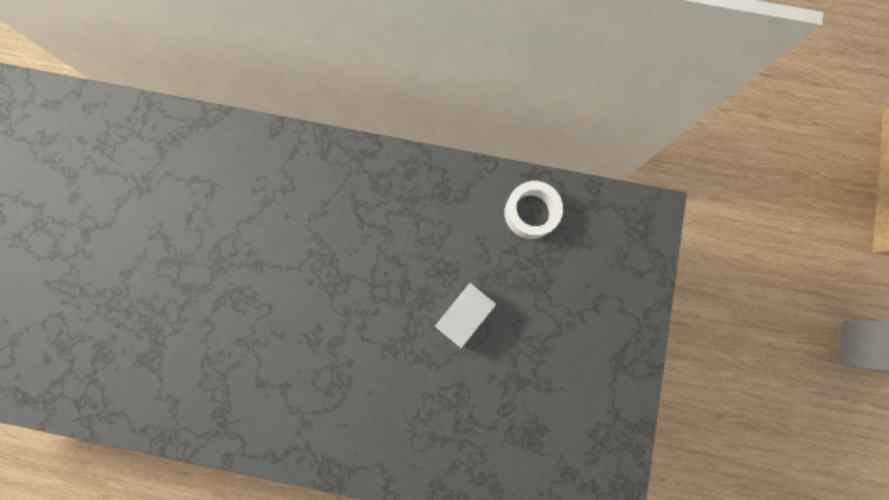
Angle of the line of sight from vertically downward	8°
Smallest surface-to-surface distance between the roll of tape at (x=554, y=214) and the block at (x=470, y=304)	0.15 m
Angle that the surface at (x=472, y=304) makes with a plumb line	90°
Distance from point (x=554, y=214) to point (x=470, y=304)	0.25 m
